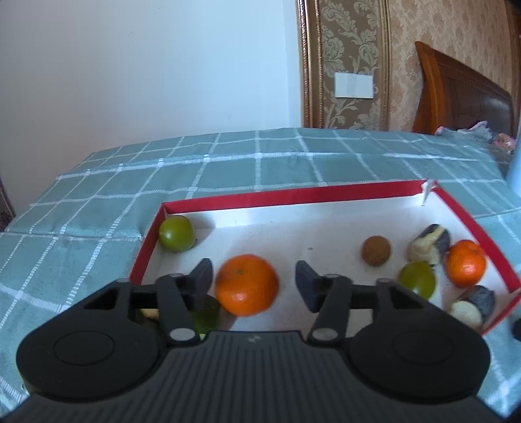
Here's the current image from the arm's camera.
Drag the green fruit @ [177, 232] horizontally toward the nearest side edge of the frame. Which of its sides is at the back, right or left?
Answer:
right
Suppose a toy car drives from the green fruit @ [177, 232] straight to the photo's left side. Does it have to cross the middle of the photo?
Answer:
no
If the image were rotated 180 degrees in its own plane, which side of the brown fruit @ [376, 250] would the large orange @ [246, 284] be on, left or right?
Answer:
right
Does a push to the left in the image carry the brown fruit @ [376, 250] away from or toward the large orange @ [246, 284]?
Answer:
toward
